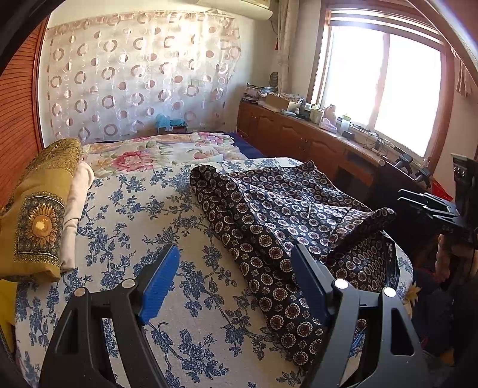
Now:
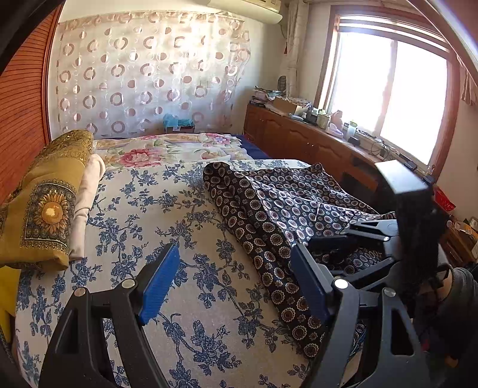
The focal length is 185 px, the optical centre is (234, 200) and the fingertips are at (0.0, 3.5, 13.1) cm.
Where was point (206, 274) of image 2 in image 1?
[193, 282]
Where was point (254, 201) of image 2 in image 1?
[240, 204]
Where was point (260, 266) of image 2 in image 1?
[247, 273]
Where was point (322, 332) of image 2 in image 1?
[312, 339]
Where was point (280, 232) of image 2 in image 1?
[269, 233]
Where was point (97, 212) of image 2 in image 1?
[86, 222]
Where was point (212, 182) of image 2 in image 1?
[198, 186]
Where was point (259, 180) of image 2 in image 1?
[247, 181]
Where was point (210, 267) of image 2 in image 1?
[196, 275]
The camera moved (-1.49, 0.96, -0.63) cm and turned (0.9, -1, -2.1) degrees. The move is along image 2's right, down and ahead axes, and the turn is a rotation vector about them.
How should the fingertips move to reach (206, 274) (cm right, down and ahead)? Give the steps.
Match in image 1: (193, 282)
Lens distortion: too large to triangulate
Depth by eye ≈ 19.4 cm
Right of the camera ≈ -3.1 cm
Down from the camera ≈ 8.3 cm
From the fingertips = (right, down, depth) - fingertips = (-3.1, 8.3, 19.4) - (0.0, 3.5, 13.1) = (-3.1, 4.8, 6.3) cm
Between the fingers? no
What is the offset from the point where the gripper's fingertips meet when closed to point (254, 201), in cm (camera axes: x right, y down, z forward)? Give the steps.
Match in image 1: (240, 204)
Lens distortion: small
Corrected for the turn = (240, 204) rotated by (-0.9, 1, 2.1) degrees = (243, 207)
Parallax in x = 243 - 254 = -11 px
Pixels from centre = 243 - 234 = 9 px
Depth = (focal length × move right - pixels from centre × move ahead) / parallax = (185 × (-1.49) - 9 × (-0.63)) / (-11) = (-275.65 - (-5.67)) / (-11) = -269.98 / (-11) = 24.5 cm
Right of the camera = (x - centre x) × depth / focal length = (254 - 234) × 24.5 / 185 = 2.6 cm
Down from the camera = (y - centre y) × depth / focal length = (201 - 200) × 24.5 / 185 = 0.1 cm
From the fingertips = (right, down, depth) - fingertips = (2.6, 0.1, 24.5) - (0.0, 3.5, 13.1) = (2.6, -3.4, 11.4) cm
Between the fingers? no
